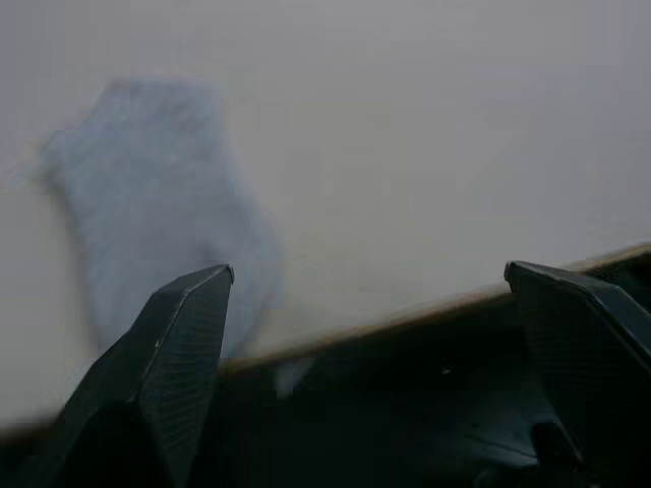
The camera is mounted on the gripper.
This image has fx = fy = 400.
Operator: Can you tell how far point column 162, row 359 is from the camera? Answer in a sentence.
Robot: Relative to the camera, point column 162, row 359 sits at a depth of 6 centimeters.
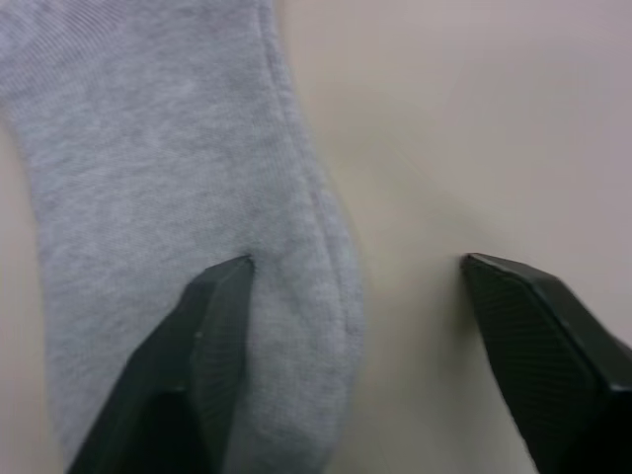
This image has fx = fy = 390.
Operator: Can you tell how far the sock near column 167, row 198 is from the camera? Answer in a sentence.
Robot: Relative to the camera, the sock near column 167, row 198 sits at a depth of 10 centimeters.
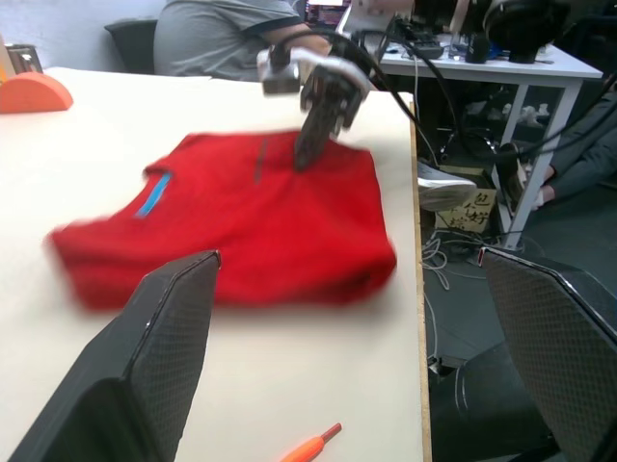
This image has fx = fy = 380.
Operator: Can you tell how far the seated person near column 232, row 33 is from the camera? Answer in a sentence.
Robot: Relative to the camera, the seated person near column 232, row 33 sits at a depth of 96 centimeters.
